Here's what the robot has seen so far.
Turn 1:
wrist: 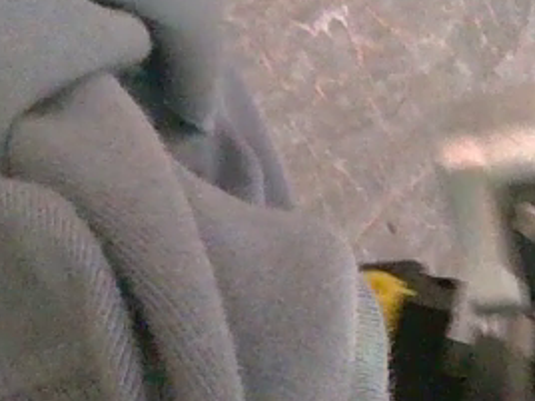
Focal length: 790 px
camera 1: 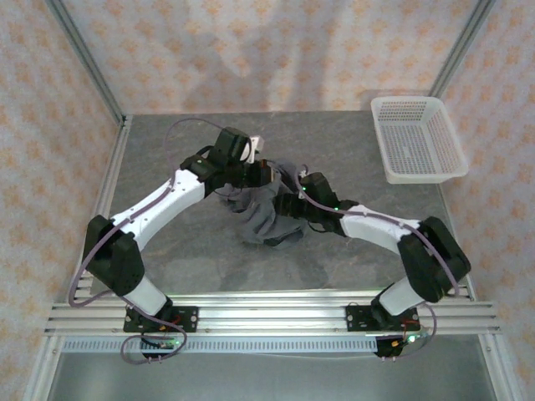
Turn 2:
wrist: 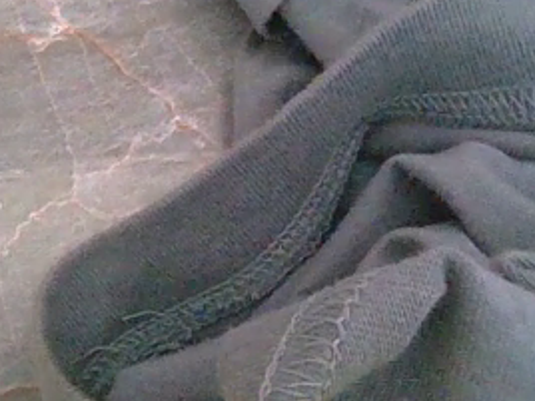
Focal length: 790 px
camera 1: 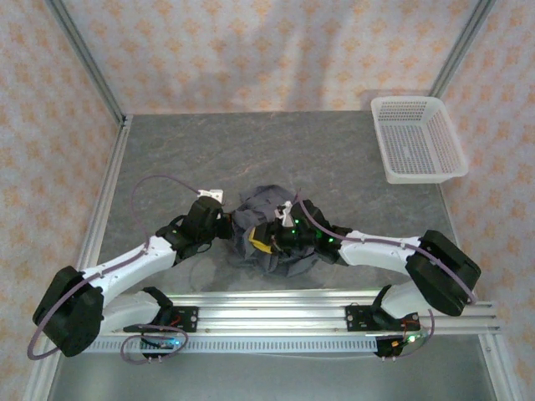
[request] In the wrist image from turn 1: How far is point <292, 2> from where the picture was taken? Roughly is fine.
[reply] About 14 inches.
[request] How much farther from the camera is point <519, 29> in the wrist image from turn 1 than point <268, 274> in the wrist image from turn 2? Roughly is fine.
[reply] 12 inches.
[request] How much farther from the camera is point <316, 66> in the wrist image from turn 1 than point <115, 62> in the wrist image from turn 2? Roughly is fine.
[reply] 7 inches.
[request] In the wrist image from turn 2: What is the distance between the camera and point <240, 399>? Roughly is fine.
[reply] About 3 inches.
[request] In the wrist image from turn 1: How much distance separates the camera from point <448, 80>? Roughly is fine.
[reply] About 16 inches.
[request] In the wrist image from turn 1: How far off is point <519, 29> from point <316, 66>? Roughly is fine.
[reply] About 6 inches.
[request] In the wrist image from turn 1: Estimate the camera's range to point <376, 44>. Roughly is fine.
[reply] About 15 inches.
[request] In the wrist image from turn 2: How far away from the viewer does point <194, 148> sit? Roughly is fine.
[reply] About 7 inches.
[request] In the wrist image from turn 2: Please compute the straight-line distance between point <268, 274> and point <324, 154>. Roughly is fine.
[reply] About 1 inch.
